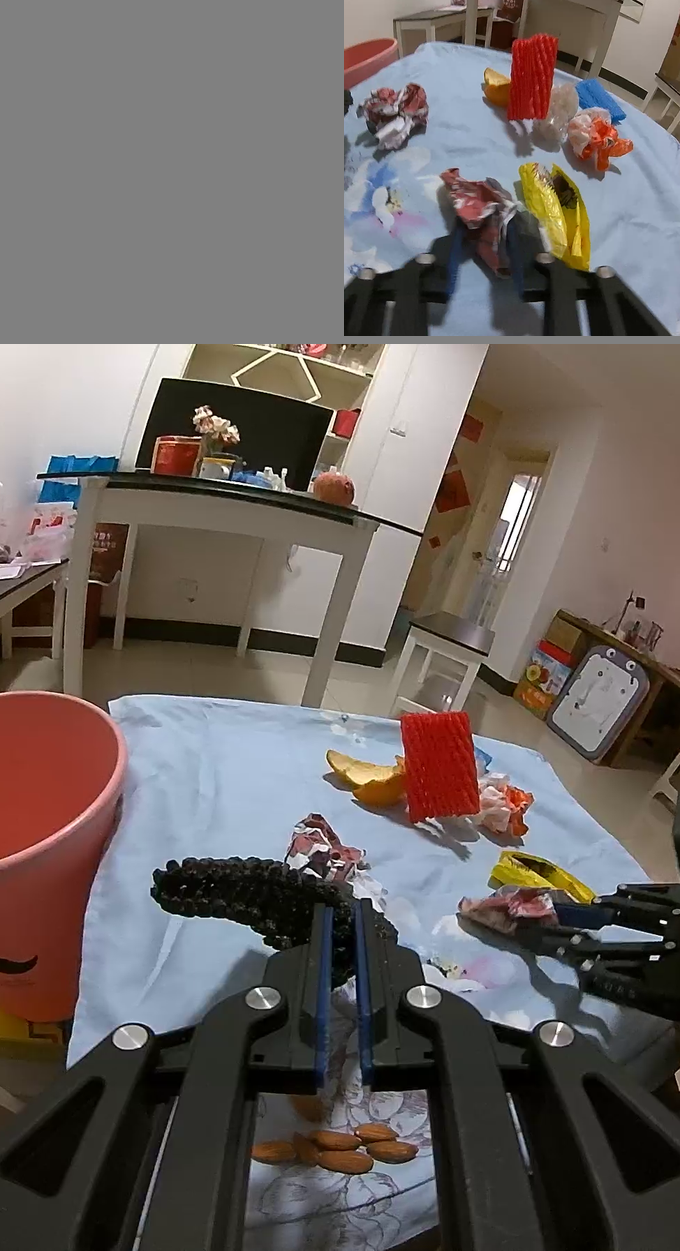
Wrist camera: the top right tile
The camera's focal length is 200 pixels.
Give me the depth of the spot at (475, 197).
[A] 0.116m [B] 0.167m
A
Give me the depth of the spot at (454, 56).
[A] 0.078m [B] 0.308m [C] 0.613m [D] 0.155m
B
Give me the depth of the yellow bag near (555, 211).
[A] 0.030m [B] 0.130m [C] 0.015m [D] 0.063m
B
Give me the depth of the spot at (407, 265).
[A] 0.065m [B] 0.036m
A
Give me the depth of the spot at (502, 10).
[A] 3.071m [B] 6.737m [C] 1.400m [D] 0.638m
C
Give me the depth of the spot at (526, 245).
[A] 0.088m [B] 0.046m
A
